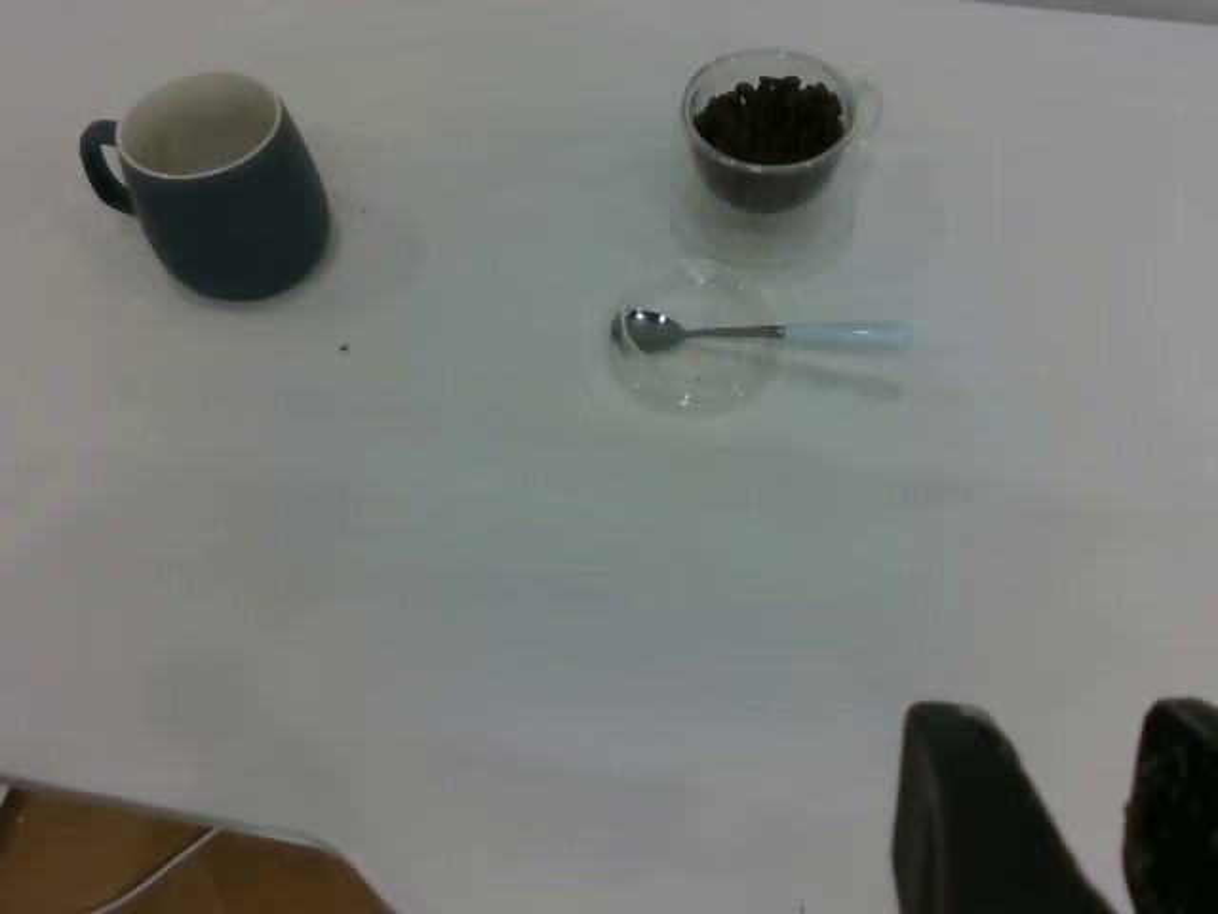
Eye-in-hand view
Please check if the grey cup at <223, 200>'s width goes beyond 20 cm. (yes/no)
no
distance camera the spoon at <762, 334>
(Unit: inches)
~22.9 in
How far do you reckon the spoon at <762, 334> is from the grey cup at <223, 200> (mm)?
~266 mm
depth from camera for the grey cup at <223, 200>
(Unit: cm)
~54.5 cm
